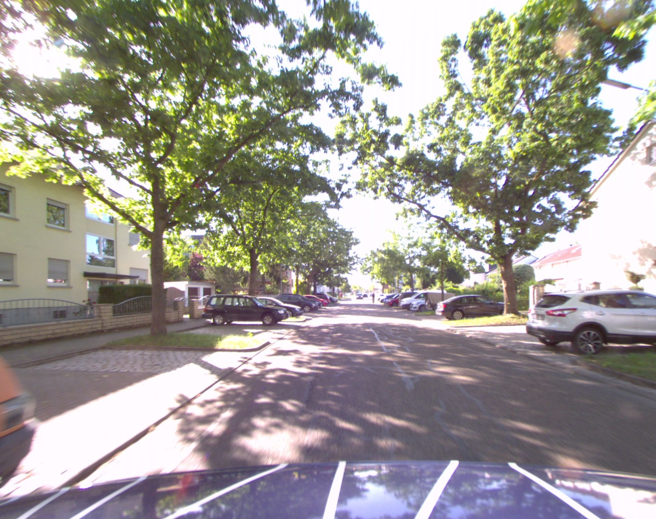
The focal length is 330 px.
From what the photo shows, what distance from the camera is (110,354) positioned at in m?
9.30

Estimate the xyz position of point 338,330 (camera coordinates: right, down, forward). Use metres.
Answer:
(0.37, 3.30, 15.05)

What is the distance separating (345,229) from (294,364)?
3882 cm

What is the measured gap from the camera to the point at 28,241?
49.9ft

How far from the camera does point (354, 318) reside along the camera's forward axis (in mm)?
21220

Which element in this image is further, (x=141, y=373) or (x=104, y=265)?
(x=104, y=265)

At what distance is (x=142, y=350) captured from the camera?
9.40 metres

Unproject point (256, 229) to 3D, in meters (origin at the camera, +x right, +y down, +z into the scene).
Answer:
(-4.46, -1.77, 20.73)

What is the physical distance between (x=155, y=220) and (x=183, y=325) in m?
7.85

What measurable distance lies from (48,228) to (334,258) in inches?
1173

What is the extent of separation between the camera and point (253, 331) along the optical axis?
15298 millimetres

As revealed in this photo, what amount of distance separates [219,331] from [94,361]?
6.77m

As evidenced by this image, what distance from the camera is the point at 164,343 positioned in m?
9.97

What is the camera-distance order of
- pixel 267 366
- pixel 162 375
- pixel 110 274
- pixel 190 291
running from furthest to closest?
1. pixel 190 291
2. pixel 110 274
3. pixel 267 366
4. pixel 162 375

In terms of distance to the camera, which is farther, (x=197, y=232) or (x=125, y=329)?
(x=125, y=329)

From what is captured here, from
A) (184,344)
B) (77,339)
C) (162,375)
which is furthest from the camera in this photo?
(77,339)

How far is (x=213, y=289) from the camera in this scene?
34.9m

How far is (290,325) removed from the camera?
57.9 feet

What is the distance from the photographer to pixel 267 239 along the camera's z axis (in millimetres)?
19344

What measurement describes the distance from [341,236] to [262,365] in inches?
1225

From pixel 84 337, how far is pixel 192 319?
8209 millimetres

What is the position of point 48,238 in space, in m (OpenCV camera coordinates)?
(-13.13, -0.91, 16.18)

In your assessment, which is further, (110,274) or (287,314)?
(110,274)
